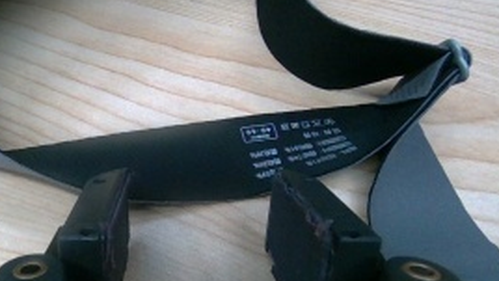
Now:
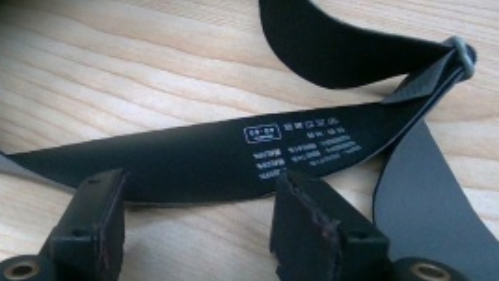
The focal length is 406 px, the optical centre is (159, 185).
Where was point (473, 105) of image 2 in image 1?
[467, 107]
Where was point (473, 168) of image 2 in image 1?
[466, 170]
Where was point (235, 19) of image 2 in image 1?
[233, 19]
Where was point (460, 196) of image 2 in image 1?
[453, 197]
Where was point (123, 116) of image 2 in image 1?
[120, 114]
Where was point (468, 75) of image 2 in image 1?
[463, 78]
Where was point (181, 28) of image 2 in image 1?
[178, 27]
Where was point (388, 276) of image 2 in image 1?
[380, 275]
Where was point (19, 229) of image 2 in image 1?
[14, 226]
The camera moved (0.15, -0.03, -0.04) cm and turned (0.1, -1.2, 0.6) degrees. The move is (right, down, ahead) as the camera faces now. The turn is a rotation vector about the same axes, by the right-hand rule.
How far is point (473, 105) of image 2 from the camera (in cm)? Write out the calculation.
Same point in image 1: (467, 107)
Lens distortion: small
Without the rotation = (467, 107) rotated by (-0.1, 1.2, -0.6) degrees = (480, 103)
Parallax in x = 480 - 473 = 7 px, too small to triangulate
Estimated depth ≈ 13.2 cm
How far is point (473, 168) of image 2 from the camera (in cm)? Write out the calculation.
Same point in image 1: (466, 170)
Lens distortion: small
Without the rotation = (466, 170) rotated by (-0.1, 1.2, -0.6) degrees = (479, 167)
Parallax in x = 479 - 473 = 6 px, too small to triangulate
Estimated depth ≈ 12.0 cm
